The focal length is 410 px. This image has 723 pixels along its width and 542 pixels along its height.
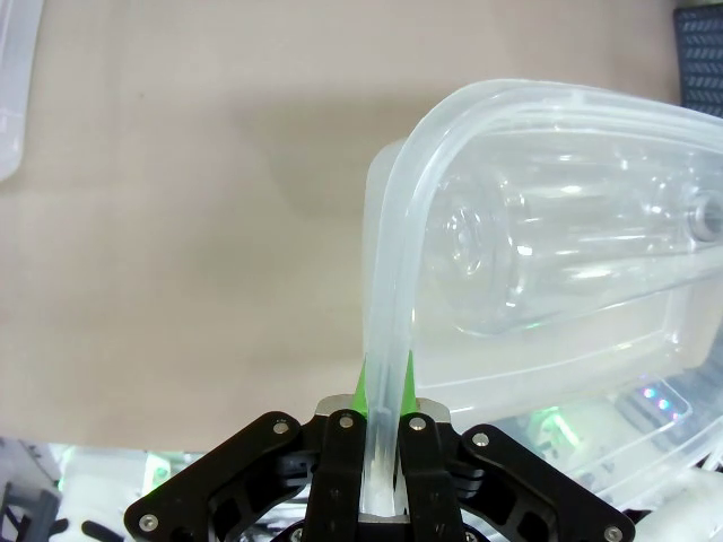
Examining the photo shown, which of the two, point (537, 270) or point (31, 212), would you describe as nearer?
point (31, 212)

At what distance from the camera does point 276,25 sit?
26.1 cm

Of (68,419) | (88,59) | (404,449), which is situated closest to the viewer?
(404,449)

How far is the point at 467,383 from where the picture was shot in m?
0.41

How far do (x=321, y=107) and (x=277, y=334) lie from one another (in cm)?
19.2

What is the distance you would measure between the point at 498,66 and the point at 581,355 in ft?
1.12

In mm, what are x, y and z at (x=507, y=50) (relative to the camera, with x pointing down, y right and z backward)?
(-198, 127, -305)

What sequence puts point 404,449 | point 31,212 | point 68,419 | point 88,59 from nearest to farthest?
point 404,449 < point 88,59 < point 31,212 < point 68,419

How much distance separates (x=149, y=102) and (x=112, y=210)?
0.293 ft

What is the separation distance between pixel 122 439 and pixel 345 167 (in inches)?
13.72

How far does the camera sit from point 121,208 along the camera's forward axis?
0.920ft

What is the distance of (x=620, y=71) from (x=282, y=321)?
1.401 feet

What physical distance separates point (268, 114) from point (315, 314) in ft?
0.56

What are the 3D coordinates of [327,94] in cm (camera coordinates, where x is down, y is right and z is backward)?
(-13.8, -2.6, -28.9)

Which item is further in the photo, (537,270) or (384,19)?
(537,270)

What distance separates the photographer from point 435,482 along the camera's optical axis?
0.289ft

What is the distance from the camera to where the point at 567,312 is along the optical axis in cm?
40.8

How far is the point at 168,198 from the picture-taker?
288 millimetres

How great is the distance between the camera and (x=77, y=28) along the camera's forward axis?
21.9 cm

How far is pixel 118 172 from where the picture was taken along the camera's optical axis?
10.63 inches

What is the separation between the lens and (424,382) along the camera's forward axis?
15.38 inches

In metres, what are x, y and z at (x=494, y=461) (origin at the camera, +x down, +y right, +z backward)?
(0.048, 0.035, -0.096)

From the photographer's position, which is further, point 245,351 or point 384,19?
point 245,351
